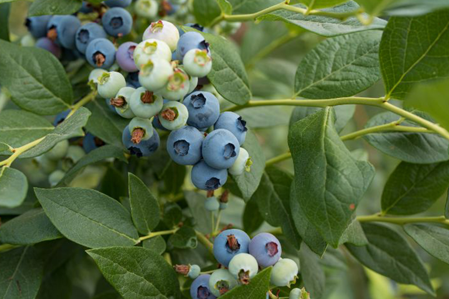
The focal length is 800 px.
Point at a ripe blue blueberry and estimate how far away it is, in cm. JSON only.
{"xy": [220, 149], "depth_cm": 30.2}
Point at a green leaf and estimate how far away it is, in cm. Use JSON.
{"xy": [326, 174], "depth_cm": 29.7}
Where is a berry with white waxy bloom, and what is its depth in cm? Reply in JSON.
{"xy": [151, 52], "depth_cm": 29.0}
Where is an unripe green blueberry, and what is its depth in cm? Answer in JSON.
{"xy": [243, 267], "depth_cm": 29.3}
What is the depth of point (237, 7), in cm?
39.7
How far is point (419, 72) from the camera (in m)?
0.313
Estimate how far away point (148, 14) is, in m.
0.392
